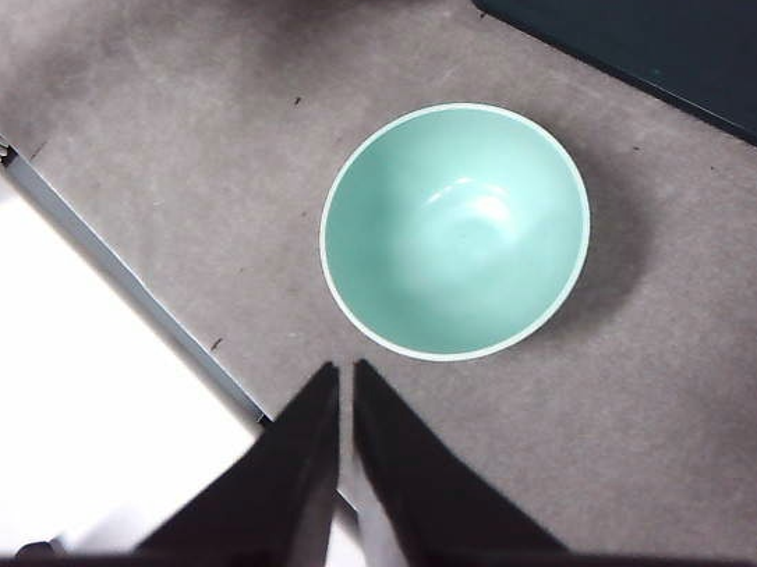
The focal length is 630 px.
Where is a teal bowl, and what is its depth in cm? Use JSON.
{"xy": [453, 229], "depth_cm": 33.4}
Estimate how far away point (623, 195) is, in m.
0.309
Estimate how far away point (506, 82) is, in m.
0.350
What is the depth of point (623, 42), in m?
0.328
